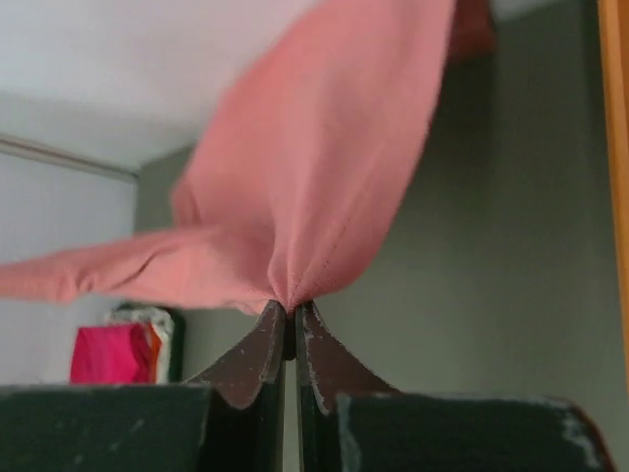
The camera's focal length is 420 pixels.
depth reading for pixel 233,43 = 48.6 cm
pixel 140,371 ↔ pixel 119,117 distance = 42.6 cm
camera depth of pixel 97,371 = 74.3 cm
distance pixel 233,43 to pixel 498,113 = 30.0 cm
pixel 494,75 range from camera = 39.8 cm
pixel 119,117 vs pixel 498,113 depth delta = 31.4 cm
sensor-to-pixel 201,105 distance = 65.5 cm
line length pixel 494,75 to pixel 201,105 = 43.2 cm
